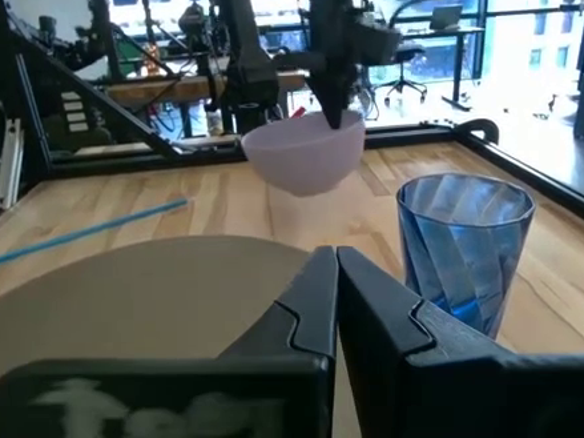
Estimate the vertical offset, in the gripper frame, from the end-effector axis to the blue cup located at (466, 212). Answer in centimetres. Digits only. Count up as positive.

-6.6

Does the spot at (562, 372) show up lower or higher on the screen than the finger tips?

lower

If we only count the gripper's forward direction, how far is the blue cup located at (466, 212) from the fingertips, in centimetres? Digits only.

19.5

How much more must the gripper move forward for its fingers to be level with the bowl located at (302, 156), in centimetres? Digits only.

35.5

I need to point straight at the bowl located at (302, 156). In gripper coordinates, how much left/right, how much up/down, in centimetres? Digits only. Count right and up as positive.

(-1.1, -6.9)

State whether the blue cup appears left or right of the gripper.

right

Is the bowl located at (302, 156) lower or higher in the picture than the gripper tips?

higher

